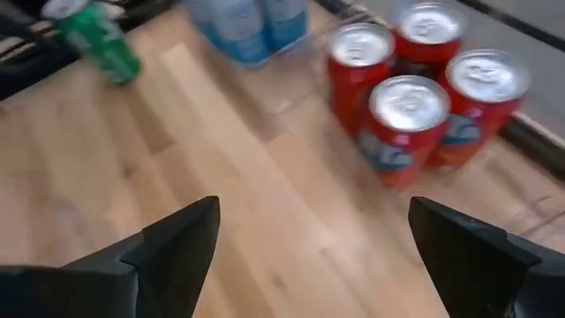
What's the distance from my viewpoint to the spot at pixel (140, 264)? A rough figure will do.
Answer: Around 60 millimetres
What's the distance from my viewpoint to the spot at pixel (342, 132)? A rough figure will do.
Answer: Around 366 millimetres
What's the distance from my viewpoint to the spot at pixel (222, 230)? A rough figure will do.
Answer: Around 331 millimetres
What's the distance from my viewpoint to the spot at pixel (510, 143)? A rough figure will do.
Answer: Around 324 millimetres
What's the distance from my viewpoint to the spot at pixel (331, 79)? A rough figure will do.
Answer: Around 275 millimetres
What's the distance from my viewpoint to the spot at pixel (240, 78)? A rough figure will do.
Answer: Around 437 millimetres
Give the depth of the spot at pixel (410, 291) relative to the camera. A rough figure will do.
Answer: Around 275 millimetres
